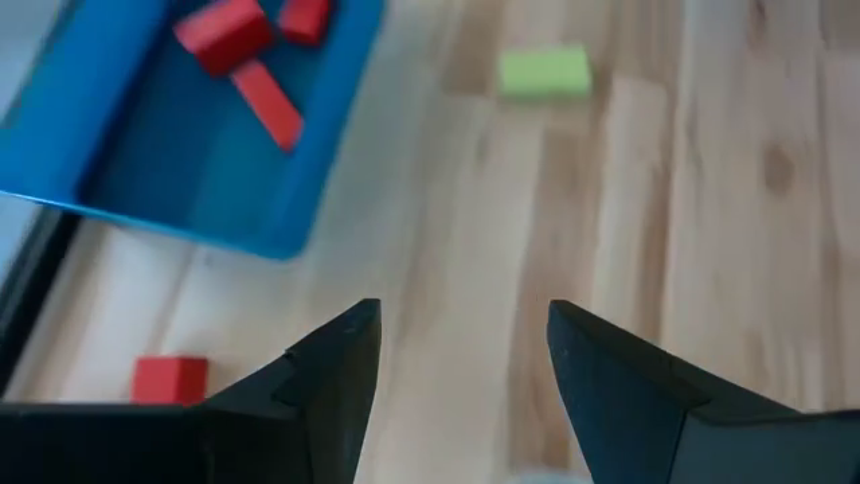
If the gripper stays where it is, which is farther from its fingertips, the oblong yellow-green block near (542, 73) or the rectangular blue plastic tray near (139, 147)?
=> the rectangular blue plastic tray
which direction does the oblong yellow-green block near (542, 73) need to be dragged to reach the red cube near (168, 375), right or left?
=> left
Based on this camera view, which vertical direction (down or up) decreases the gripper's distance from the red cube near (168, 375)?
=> down
